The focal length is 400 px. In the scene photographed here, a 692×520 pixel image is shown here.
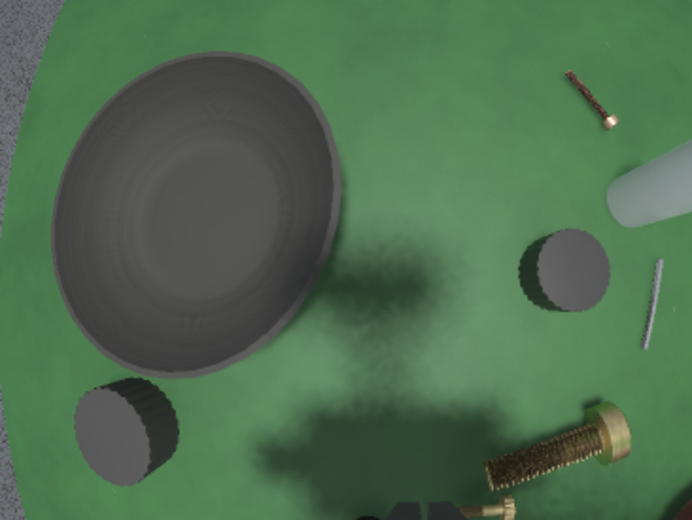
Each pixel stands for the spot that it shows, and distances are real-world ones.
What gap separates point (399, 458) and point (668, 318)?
0.163m

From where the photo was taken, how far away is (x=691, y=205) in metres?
0.119

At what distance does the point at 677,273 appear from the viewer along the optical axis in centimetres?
16.8

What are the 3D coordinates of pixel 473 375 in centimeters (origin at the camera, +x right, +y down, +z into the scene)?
(5.9, 5.3, 17.5)

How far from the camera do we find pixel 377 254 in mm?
186

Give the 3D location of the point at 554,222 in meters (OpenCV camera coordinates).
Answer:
(0.101, -0.022, 0.178)

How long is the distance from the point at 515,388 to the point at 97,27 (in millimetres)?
356

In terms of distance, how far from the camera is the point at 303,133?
0.562ft

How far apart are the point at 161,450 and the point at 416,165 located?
0.186 metres

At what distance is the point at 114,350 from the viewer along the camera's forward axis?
0.521ft

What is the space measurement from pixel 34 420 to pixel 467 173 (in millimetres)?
304

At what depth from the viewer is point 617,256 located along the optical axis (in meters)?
0.173

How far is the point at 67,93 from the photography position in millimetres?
220

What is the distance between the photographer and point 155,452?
6.44 inches
